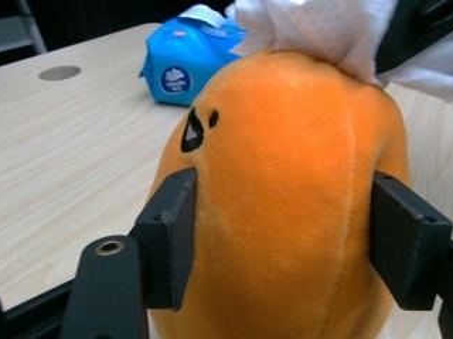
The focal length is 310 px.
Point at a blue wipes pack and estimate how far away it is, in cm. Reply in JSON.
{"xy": [191, 44], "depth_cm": 29.9}
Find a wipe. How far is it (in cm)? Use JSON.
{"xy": [333, 30], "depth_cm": 9.5}
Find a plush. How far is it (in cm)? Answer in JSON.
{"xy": [286, 134], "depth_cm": 7.8}
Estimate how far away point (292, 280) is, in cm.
7.5
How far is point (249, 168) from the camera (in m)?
0.08
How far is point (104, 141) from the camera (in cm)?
28.1
